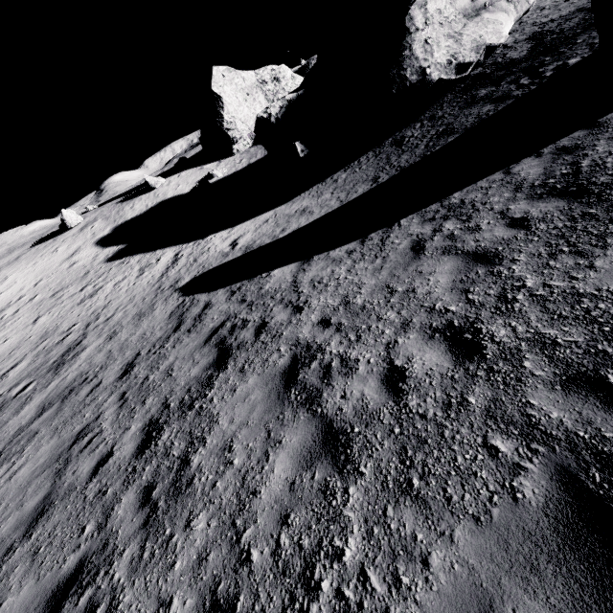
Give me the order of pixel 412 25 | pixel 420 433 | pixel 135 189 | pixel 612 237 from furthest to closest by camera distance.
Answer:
1. pixel 135 189
2. pixel 412 25
3. pixel 612 237
4. pixel 420 433

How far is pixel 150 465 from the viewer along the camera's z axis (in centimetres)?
520

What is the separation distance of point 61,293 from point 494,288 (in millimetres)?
25018

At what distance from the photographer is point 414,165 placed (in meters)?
12.3

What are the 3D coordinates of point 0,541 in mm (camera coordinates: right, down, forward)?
(-5402, 4151, 5410)

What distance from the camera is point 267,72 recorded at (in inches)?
1261

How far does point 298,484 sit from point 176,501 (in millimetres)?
1959

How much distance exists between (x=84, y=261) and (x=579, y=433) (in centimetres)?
3015

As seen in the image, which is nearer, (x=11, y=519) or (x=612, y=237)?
(x=612, y=237)

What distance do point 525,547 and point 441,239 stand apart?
5732 millimetres

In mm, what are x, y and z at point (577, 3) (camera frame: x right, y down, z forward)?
(14746, -16520, 16703)

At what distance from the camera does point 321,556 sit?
113 inches

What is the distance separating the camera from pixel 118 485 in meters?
5.18

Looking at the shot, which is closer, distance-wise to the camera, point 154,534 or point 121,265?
point 154,534

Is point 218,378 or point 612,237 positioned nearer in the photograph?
point 612,237

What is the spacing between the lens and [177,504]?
424 centimetres

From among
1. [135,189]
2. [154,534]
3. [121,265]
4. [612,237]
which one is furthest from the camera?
[135,189]

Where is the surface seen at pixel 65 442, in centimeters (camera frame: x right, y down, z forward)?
(-572, 324, 728)

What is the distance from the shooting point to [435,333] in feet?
14.8

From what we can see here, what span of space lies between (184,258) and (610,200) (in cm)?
1806

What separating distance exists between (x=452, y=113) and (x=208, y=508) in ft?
58.3

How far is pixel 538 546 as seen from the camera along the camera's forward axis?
7.23ft

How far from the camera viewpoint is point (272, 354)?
6277mm
